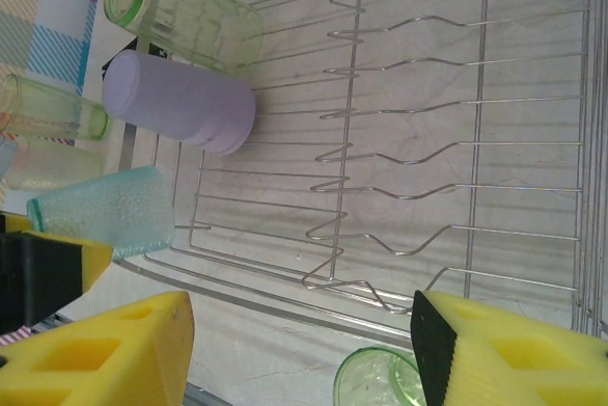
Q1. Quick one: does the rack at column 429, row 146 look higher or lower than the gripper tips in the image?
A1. higher

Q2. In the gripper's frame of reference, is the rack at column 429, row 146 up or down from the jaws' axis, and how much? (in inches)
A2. down by 2.7 in

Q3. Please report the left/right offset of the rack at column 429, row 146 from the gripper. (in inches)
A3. right by 4.3 in

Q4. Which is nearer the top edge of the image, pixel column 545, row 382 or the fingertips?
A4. the fingertips

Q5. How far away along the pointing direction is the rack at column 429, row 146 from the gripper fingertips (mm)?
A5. approximately 242 mm

